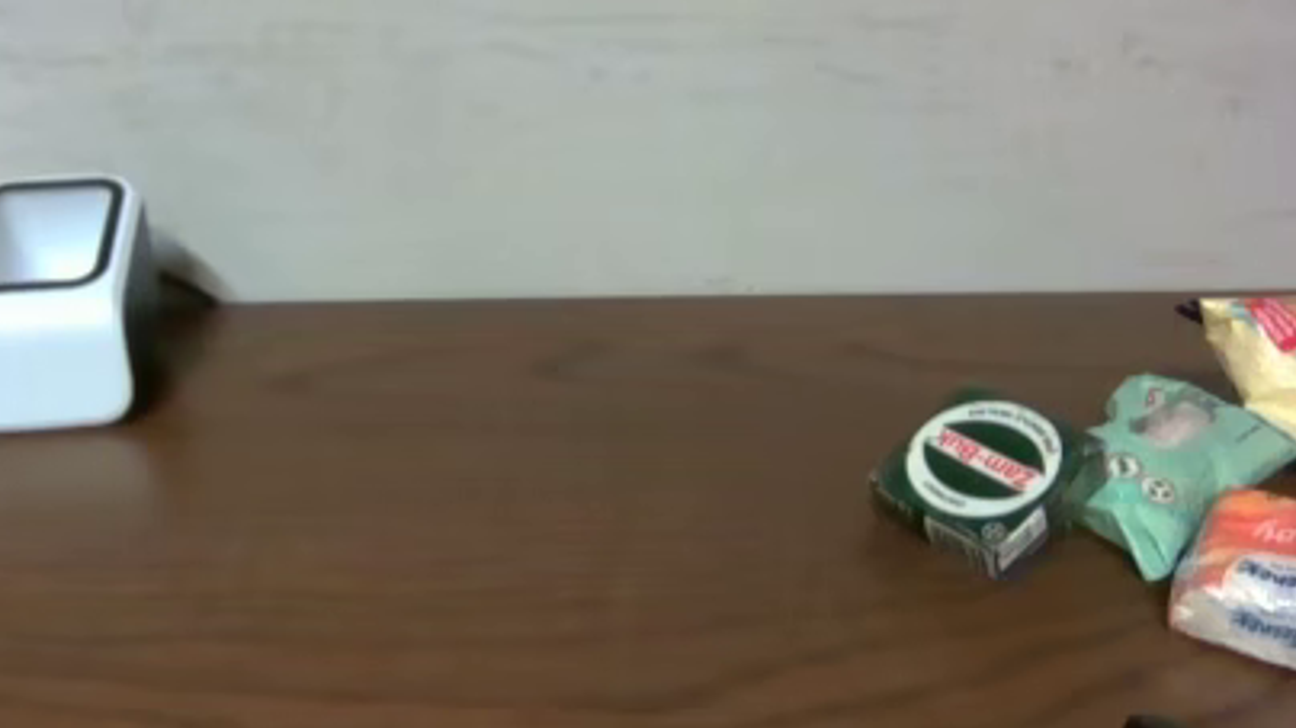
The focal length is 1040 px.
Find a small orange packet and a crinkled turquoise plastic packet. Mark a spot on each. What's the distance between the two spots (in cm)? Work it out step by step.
Small orange packet: pixel (1281, 575), depth: about 34.1 cm
Crinkled turquoise plastic packet: pixel (1188, 444), depth: about 41.1 cm
Gap across the image: about 4.6 cm
Depth gap = 41.1 - 34.1 = 7.0 cm
Straight-line distance = sqrt(gap across the image^2 + depth gap^2) = sqrt(4.6^2 + 7.0^2) = 8.4 cm
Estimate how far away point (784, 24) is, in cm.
52.6
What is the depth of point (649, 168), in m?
0.563
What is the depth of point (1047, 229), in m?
0.579
